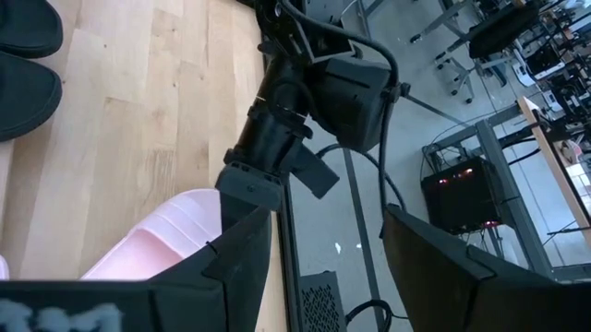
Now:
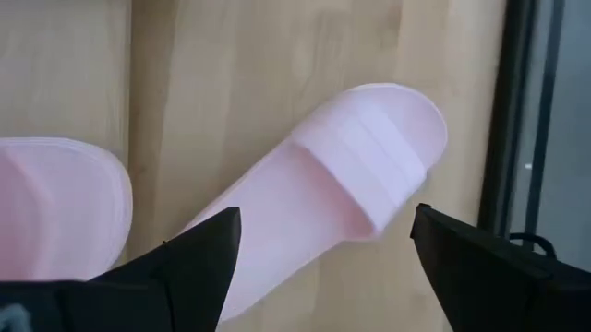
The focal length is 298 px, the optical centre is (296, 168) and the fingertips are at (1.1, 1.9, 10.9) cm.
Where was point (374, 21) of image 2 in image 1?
[192, 154]
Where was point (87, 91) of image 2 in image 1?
out of view
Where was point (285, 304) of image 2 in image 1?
out of view
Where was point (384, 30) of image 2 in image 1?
[200, 158]
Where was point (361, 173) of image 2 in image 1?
[187, 243]
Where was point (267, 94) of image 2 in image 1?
[119, 203]
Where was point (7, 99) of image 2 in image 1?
out of view
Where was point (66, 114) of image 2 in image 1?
out of view
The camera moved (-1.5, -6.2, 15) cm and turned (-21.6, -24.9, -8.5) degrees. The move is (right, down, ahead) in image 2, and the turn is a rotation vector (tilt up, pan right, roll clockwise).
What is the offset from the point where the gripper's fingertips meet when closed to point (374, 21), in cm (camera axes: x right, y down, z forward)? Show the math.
Same point in image 1: (192, 154)
Lens distortion: small
Corrected for the turn = (192, 154) rotated by (21.6, 24.9, 8.5) degrees = (335, 29)
Shift in x = 335 − 374 = -39 px
Pixels from centre = 335 − 296 = 39 px
Depth = (focal length × move right − pixels from centre × move ahead) / shift = (298 × (-1.5) − 39 × 15) / (-39) = (-447 − 585) / (-39) = -1032 / (-39) = 26.5 cm
Right of the camera = (x − centre x) × depth / focal length = (374 − 296) × 26.5 / 298 = 6.9 cm
Down from the camera = (y − centre y) × depth / focal length = (21 − 168) × 26.5 / 298 = -13.1 cm
From the fingertips = (right, down, depth) − fingertips = (6.9, -13.1, 26.5) − (1.1, 1.9, 10.9) = (5.8, -15.0, 15.6) cm
Is that point where the fingertips would close? no
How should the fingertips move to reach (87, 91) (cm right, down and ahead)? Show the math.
Same point in image 1: out of view, so can't triangulate
Estimated depth ≈ 18.4 cm
Right of the camera ≈ -13.1 cm
Down from the camera ≈ -4.8 cm
From the fingertips = (right, down, depth) − fingertips = (-13.1, -4.8, 18.4) − (1.1, 1.9, 10.9) = (-14.2, -6.7, 7.5) cm
Is that point where the fingertips would close? no
